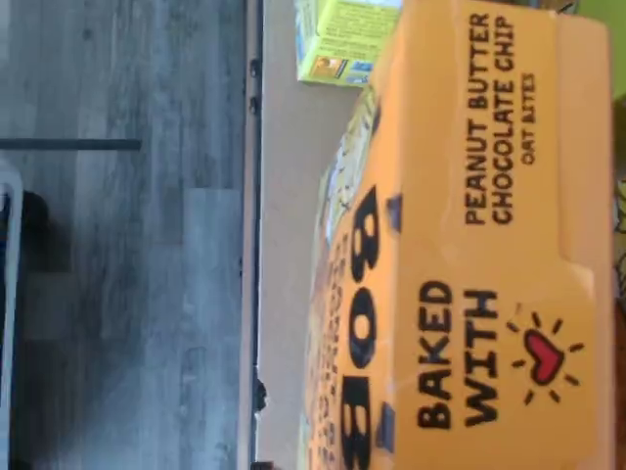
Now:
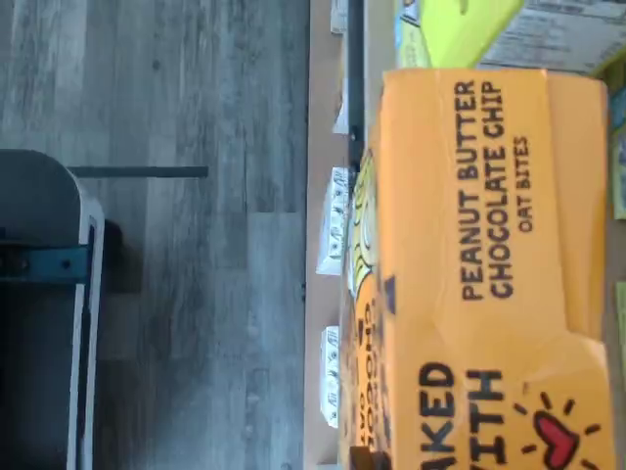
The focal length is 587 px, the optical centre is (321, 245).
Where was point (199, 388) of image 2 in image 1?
[131, 368]
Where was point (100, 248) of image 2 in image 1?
[17, 216]
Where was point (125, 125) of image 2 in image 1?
[53, 96]
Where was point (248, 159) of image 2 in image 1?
[184, 132]
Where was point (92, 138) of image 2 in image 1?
[17, 108]
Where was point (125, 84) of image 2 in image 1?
[53, 53]
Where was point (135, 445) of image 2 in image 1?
[63, 427]
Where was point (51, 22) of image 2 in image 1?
out of view
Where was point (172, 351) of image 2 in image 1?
[103, 330]
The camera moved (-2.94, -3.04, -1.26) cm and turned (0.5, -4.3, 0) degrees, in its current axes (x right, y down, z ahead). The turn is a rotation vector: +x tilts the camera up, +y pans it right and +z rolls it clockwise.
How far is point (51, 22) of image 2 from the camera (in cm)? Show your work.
Same point in image 1: out of view, so can't triangulate
Estimated depth ≈ 106.4 cm
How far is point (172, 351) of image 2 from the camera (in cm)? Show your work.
Same point in image 1: (103, 330)
Lens distortion: small
With the camera's turn undone = (103, 330) rotated by (-0.5, 4.3, 0) degrees = (152, 333)
Disparity in x = 152 − 172 = -20 px
Pixels from centre = 152 − 321 = -169 px
Depth = (focal length × move right − pixels from centre × move ahead) / disparity = (587 × (-2.94) − (-169) × (-1.26)) / (-20) = (-1725.78 − 212.94) / (-20) = -1938.72 / (-20) = 96.9 cm
